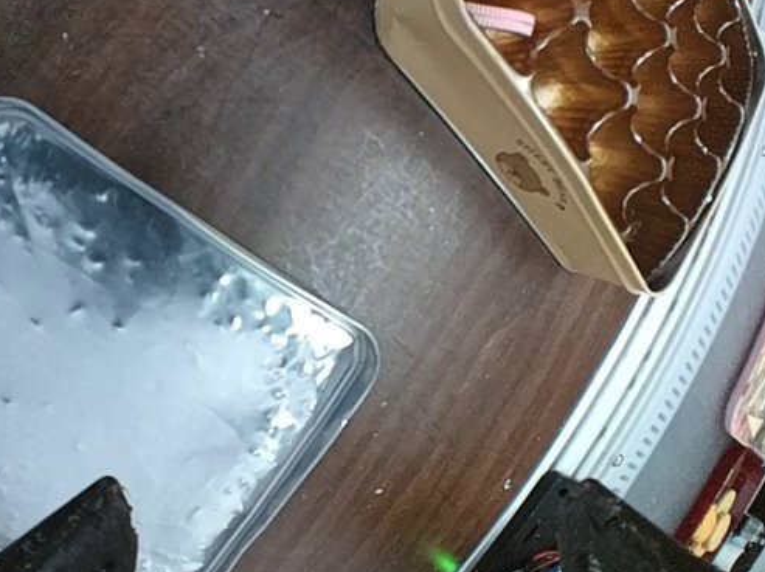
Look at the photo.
the silver tray at <61, 332> horizontal side vs hand: left
fingers to the silver tray at <61, 332> forward along the approach axis (centimeters): 7.9
